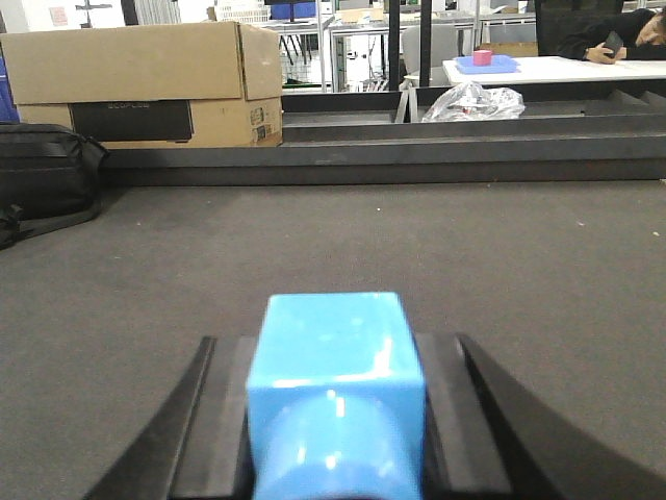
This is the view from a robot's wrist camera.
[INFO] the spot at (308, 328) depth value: 101 mm
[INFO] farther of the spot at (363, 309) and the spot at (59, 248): The spot at (59, 248)
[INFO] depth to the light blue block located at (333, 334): 99 mm
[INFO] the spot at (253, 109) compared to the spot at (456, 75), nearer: The spot at (253, 109)
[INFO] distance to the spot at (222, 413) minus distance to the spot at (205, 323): -503 mm
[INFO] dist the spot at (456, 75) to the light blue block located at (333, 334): 2027 mm
